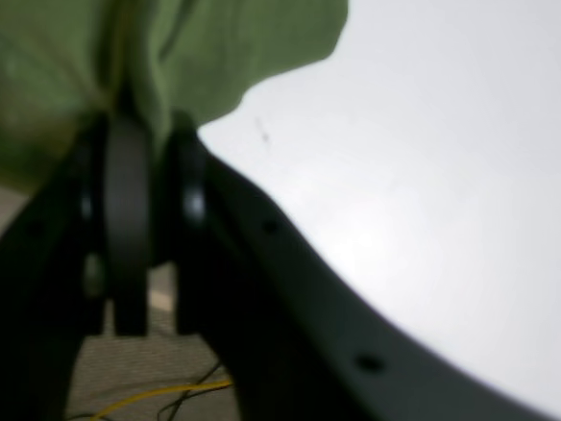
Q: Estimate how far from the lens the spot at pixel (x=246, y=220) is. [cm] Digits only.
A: 8.6
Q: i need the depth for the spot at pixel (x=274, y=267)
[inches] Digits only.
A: 3.0
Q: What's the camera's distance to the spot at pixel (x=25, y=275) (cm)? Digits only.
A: 6.6
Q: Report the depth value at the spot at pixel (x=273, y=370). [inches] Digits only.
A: 2.9
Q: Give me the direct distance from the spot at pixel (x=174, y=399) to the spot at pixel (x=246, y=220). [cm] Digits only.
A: 86.3
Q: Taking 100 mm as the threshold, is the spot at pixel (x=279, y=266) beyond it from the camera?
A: No.
